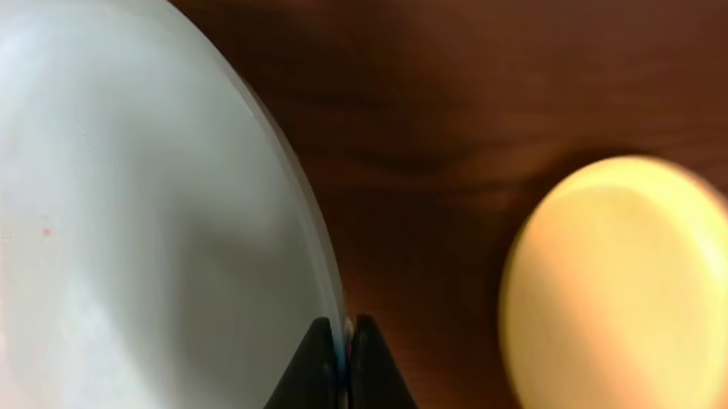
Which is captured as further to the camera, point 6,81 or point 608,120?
point 608,120

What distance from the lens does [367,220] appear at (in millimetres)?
245

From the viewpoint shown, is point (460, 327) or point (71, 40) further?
point (460, 327)

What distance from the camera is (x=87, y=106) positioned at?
126 millimetres

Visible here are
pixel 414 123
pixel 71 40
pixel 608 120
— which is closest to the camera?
pixel 71 40

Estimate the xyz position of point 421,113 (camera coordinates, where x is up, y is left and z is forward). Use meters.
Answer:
(0.050, -0.032, 0.263)

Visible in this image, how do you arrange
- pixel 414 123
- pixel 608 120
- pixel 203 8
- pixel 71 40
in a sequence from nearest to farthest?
pixel 71 40, pixel 203 8, pixel 414 123, pixel 608 120

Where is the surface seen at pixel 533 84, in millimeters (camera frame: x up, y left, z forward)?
(73, -102, 290)

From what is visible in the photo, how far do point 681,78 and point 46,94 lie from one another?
0.371 metres

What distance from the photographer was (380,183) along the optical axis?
0.819ft

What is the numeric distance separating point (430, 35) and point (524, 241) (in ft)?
0.418

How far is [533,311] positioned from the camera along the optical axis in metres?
0.267

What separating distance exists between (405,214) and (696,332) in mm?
202

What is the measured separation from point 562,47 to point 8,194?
29.9 cm

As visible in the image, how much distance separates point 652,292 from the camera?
0.296 m

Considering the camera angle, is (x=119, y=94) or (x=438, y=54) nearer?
(x=119, y=94)

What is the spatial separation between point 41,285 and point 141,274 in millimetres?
33

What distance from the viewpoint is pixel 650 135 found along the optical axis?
1.032 ft

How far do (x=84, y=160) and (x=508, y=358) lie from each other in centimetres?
22.2

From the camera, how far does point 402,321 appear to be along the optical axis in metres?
0.244

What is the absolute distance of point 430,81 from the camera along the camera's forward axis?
26.7 centimetres

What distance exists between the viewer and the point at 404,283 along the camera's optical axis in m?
0.247

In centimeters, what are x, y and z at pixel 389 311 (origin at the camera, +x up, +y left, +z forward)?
(-5.3, -1.3, 24.2)
